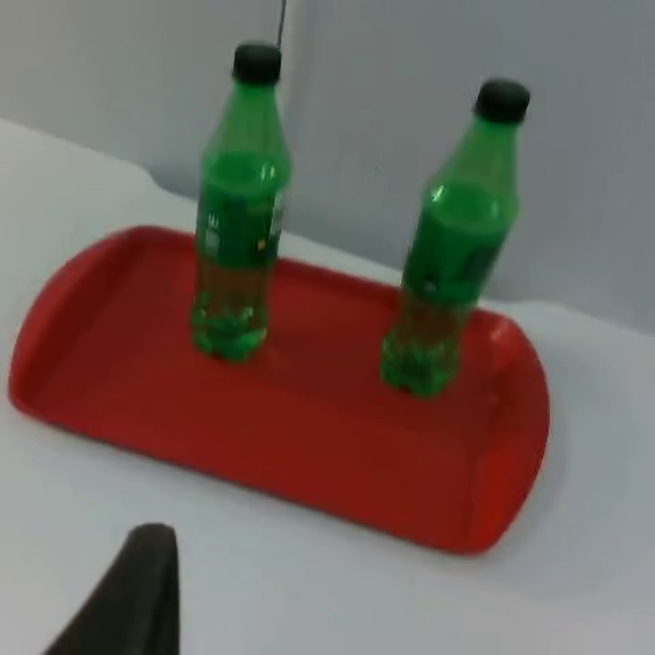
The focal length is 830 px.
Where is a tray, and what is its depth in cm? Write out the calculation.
Pixel: (300, 425)
Edge pixels: (40, 294), (543, 456)
Span in pixels = sqrt((543 - 40)^2 + (456 - 294)^2) = 528 px
Actual span ≈ 39.0 cm
Distance from the camera = focal length * actual span / span in pixels = 830 * 39.0 / 528 = 61.3 cm
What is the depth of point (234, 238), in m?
0.568
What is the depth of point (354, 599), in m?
0.501
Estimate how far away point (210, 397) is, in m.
0.619
